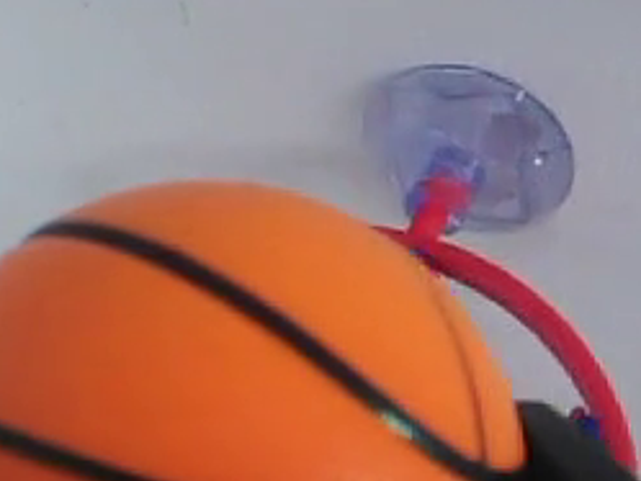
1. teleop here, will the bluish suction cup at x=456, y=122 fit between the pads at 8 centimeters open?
Yep
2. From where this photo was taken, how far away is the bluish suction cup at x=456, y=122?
About 22.5 centimeters
